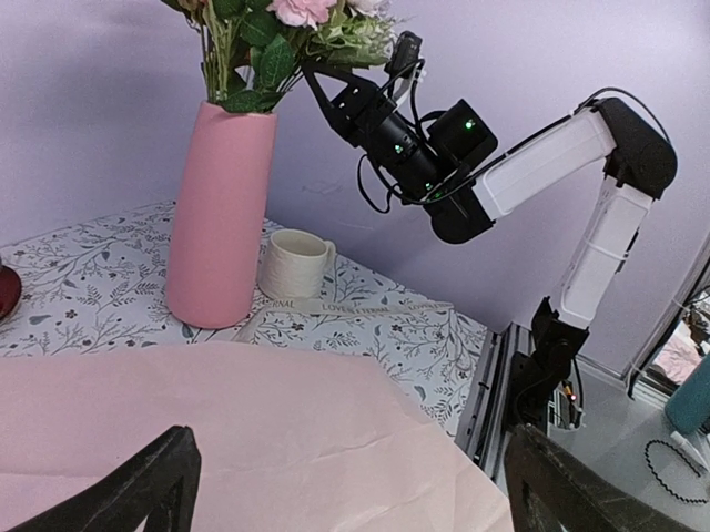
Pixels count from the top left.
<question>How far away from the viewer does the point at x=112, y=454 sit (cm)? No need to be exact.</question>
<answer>26 cm</answer>
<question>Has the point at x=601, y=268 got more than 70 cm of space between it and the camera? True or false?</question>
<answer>false</answer>
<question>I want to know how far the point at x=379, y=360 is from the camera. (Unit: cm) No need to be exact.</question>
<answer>51 cm</answer>
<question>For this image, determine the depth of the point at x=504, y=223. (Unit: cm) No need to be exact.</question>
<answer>67 cm</answer>
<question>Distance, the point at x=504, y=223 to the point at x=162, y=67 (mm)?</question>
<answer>708 mm</answer>
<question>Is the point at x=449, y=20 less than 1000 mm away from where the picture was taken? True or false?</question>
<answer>true</answer>
